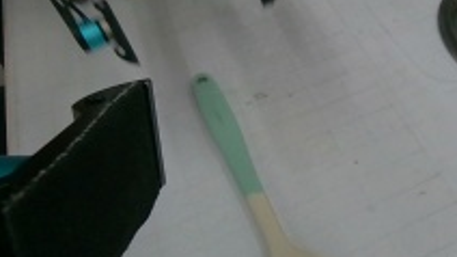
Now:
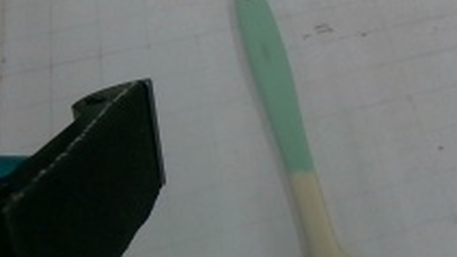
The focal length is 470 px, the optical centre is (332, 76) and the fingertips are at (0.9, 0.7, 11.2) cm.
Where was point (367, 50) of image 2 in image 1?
[294, 105]
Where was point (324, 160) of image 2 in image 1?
[271, 185]
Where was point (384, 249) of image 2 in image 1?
[322, 238]
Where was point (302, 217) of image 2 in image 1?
[259, 226]
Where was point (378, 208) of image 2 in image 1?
[314, 210]
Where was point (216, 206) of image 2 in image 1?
[192, 230]
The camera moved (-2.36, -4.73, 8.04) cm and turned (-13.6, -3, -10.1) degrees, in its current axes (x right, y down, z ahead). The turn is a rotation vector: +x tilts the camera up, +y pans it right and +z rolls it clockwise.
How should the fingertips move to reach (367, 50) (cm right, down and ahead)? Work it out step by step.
Same point in image 1: (294, 105)
Lens distortion: small
Corrected for the turn = (294, 105) rotated by (13.6, 3, 10.1) degrees = (324, -12)
Parallax in y = -12 - 50 = -62 px
Pixels from centre = -12 - 76 = -88 px
Depth = (focal length · move down - pixels from centre · move ahead) / parallax = (470 · (-4.73) - (-88) · 8.04) / (-62) = (-2223.1 - (-707.52)) / (-62) = -1515.58 / (-62) = 24.4 cm
Right of the camera = (x - centre x) · depth / focal length = (367 - 332) · 24.4 / 470 = 1.8 cm
Down from the camera = (y - centre y) · depth / focal length = (50 - 76) · 24.4 / 470 = -1.3 cm
Offset = (right, down, depth) - fingertips = (1.8, -1.3, 24.4) - (0.9, 0.7, 11.2) = (0.9, -2.0, 13.2) cm
Between the fingers? no
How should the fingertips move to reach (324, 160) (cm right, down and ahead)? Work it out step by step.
Same point in image 1: (271, 185)
Lens distortion: small
Corrected for the turn = (271, 185) rotated by (13.6, 3, 10.1) degrees = (289, 62)
Parallax in y = 62 - 160 = -98 px
Pixels from centre = 62 - 76 = -14 px
Depth = (focal length · move down - pixels from centre · move ahead) / parallax = (470 · (-4.73) - (-14) · 8.04) / (-98) = (-2223.1 - (-112.56)) / (-98) = -2110.54 / (-98) = 21.5 cm
Right of the camera = (x - centre x) · depth / focal length = (324 - 332) · 21.5 / 470 = -0.4 cm
Down from the camera = (y - centre y) · depth / focal length = (160 - 76) · 21.5 / 470 = 3.8 cm
Offset = (right, down, depth) - fingertips = (-0.4, 3.8, 21.5) - (0.9, 0.7, 11.2) = (-1.3, 3.1, 10.3) cm
Between the fingers? no
